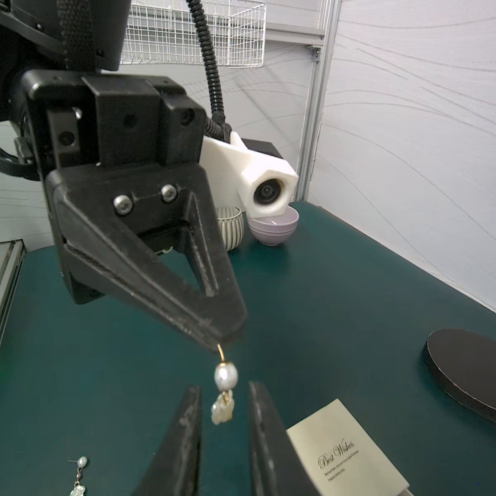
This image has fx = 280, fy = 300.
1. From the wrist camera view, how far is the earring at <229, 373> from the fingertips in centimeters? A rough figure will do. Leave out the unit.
1
